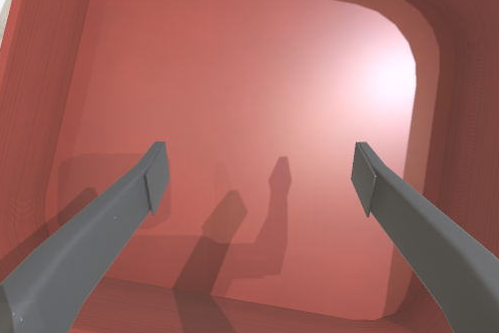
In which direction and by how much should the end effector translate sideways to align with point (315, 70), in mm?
right 36 mm
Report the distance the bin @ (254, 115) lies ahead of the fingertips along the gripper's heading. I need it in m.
0.080 m
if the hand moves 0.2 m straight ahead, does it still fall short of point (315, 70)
no
